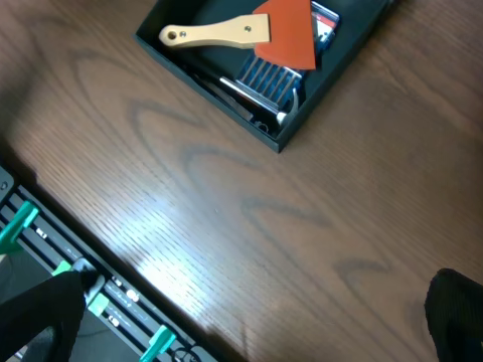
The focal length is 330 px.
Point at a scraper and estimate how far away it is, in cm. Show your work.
Pixel: (274, 30)
Endpoints: (160, 35), (313, 35)
Apparent size = 313 - 160 = 153 px
Physical size ≈ 17.7 cm
Depth = focal length × physical size / apparent size = 330 × 17.7 / 153 = 38.2 cm
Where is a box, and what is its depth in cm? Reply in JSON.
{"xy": [197, 64], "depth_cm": 40.2}
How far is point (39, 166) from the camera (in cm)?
44.1
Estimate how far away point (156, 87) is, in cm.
42.6
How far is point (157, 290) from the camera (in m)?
0.414
